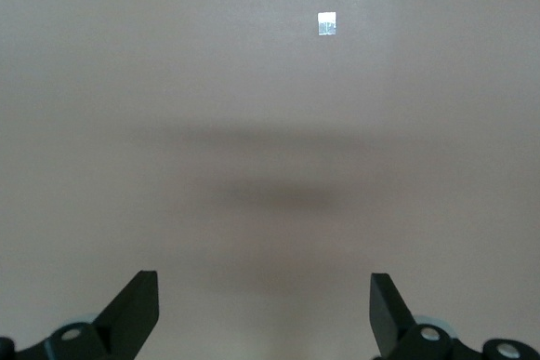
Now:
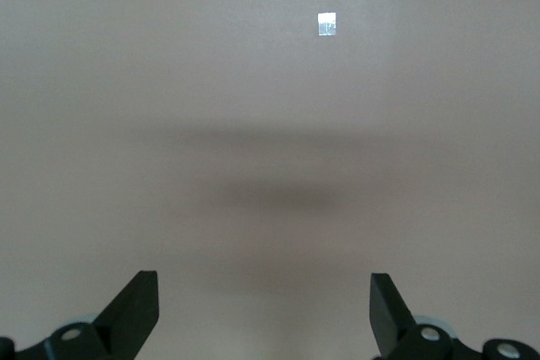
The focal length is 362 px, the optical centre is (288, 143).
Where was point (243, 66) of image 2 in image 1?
[244, 65]
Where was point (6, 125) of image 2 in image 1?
[6, 124]
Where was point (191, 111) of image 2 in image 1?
[192, 110]
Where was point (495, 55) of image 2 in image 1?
[495, 54]
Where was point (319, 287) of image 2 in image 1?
[319, 287]
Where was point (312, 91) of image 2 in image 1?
[312, 91]
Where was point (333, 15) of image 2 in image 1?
[333, 14]
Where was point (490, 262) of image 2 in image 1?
[490, 262]
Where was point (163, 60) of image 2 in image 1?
[163, 59]
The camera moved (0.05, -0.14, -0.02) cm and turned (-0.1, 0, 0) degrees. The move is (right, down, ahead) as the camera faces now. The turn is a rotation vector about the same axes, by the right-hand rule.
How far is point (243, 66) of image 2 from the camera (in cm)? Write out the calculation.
Same point in image 1: (244, 65)
Lens distortion: small
Corrected for the turn = (244, 65) rotated by (0.1, 0, 0) degrees = (244, 64)
Parallax in y = 64 − 66 = -2 px, too small to triangulate
Estimated depth ≈ 52.2 cm
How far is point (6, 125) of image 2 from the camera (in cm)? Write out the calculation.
Same point in image 1: (6, 124)
Lens distortion: small
Corrected for the turn = (6, 124) rotated by (0.1, 0, 0) degrees = (6, 123)
Parallax in y = 123 − 125 = -2 px, too small to triangulate
Estimated depth ≈ 54.9 cm
